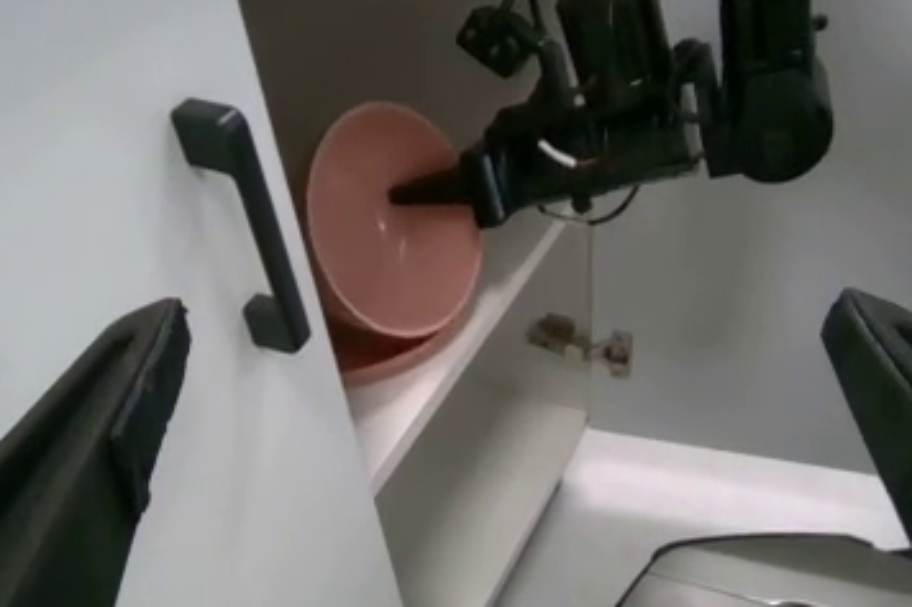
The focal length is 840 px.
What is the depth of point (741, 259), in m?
0.679
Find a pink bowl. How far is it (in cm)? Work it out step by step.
Pixel: (395, 252)
Edge pixels: (364, 106), (416, 336)
Apparent size = √((416 - 364)² + (336 - 106)²) = 236 px
Real size ≈ 14.7 cm
Distance from the camera = focal length × real size / apparent size = 840 × 14.7 / 236 = 52.3 cm
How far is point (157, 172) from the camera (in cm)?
26.7
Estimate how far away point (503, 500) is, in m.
0.808
